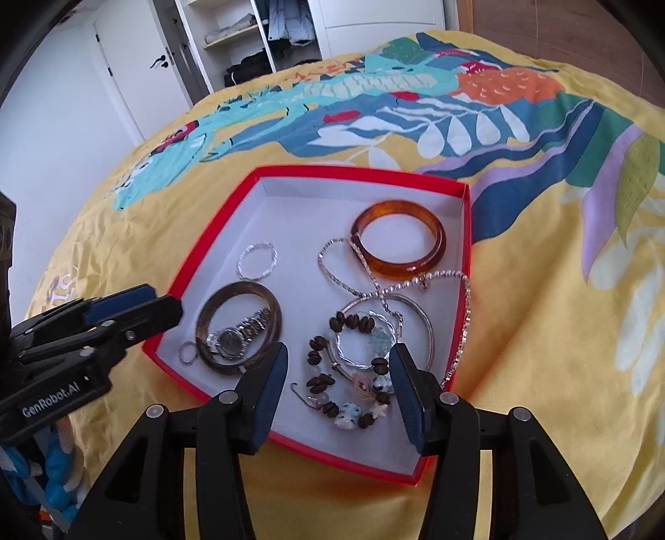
- I want to know how far the metal wristwatch @ (x=233, y=341) is from the camera.
- 6.8 inches
- Camera distance of the spot at pixel (x=147, y=317)?
- 4.3 inches
- what depth is the shallow red box @ (x=468, y=217) at
- 6.3 inches
- Relative to the yellow duvet @ (x=541, y=332), how far back does the spot at pixel (x=190, y=177) sit?
- 9.3 inches
- The spot at pixel (x=328, y=335) and the spot at pixel (x=449, y=348): which one is nearer to the camera?
- The spot at pixel (x=449, y=348)
